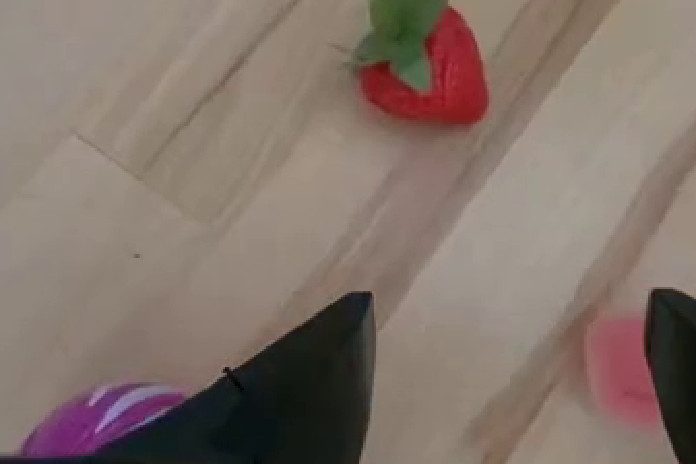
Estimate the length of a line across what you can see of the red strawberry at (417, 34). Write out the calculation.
Real size ≈ 2.7 cm
Edge pixels: (365, 38), (472, 31)
Size in the image = √((472 - 365)² + (38 - 31)²) = 107 px
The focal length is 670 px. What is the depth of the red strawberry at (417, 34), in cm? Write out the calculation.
Depth = focal length × real size / size in the image = 670 × 2.7 / 107 = 16.9 cm
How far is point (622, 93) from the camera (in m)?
0.20
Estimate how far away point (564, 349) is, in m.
0.18
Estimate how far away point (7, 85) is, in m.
0.17
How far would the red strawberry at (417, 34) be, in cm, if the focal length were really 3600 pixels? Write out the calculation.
Depth = focal length × real size / size in the image = 3600 × 2.7 / 107 = 90.8 cm
